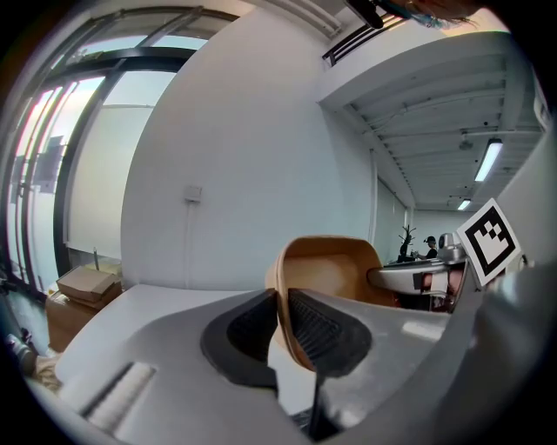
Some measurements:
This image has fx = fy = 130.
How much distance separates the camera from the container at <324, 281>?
6.0 in

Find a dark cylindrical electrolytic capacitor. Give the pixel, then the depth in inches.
not in frame

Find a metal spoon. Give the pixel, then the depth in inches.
not found

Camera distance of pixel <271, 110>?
29.2 in

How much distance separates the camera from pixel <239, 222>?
28.0 in

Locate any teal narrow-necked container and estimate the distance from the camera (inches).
teal narrow-necked container not found

